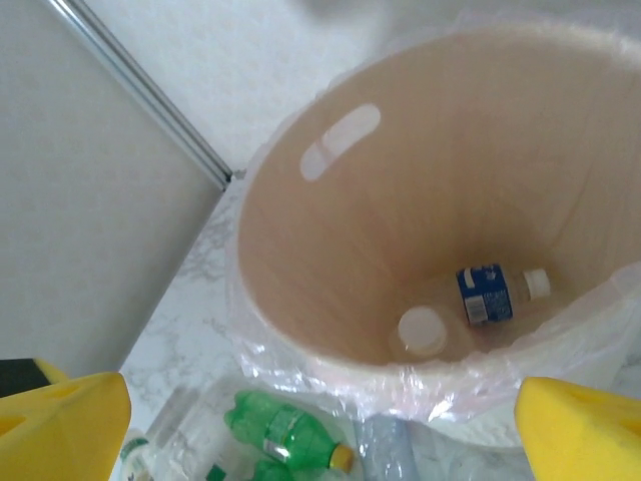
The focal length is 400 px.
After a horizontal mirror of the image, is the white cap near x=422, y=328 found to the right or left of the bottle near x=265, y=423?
left

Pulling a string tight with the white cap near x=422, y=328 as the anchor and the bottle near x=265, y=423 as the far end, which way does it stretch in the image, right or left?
left

